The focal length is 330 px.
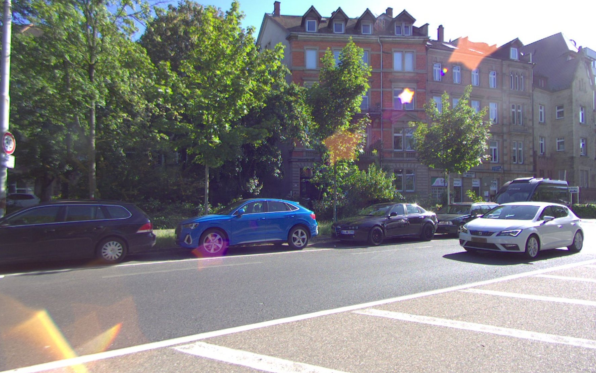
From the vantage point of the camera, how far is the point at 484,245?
959 centimetres

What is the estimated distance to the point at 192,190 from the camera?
17.9 meters

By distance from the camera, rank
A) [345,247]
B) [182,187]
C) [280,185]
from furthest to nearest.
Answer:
[280,185], [182,187], [345,247]

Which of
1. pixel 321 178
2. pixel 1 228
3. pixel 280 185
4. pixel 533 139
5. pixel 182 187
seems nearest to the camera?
pixel 1 228

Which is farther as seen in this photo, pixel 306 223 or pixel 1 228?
pixel 306 223

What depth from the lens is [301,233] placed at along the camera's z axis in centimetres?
1046

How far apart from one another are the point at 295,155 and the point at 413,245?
22.1 m

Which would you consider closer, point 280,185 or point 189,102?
point 189,102

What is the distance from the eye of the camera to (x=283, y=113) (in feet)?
60.4

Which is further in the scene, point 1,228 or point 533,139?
point 533,139

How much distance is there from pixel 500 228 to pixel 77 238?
34.6 feet

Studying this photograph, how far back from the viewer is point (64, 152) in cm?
1539

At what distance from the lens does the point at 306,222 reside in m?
10.6

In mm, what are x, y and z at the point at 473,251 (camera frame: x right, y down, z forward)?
(4743, 1673, 8963)

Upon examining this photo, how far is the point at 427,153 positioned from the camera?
18737 millimetres

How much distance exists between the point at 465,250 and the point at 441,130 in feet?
32.6

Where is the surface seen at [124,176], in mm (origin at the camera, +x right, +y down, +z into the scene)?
(-8539, -448, 16140)

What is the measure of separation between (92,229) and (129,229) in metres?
0.79

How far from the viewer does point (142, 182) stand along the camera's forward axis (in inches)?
646

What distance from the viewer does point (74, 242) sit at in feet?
24.3

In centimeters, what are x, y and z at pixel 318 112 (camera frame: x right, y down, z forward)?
(84, -288, 1348)

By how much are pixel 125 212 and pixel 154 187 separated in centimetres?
897

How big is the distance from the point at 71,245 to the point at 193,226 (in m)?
2.75
